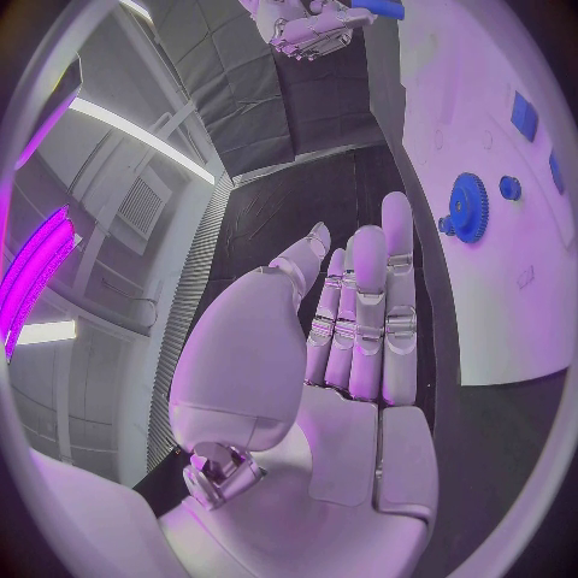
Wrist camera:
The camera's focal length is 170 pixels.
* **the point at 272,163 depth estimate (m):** 1.23
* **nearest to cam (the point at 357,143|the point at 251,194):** point at 357,143
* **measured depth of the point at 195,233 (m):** 1.51
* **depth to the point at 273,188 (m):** 1.18
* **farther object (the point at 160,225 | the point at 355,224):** point at 160,225
